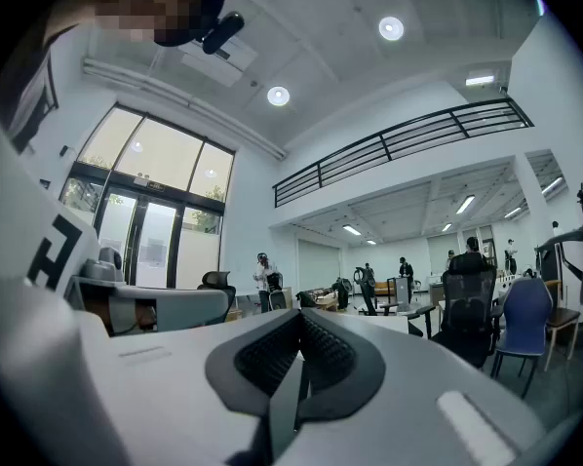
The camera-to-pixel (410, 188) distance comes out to 2.31 metres.
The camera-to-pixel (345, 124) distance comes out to 3.05 metres.
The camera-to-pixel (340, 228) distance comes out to 4.88 metres.
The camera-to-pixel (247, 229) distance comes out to 3.50 metres.
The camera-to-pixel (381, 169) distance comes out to 2.09 metres.
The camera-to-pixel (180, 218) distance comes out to 2.70 metres.
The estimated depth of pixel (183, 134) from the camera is 2.90 metres.
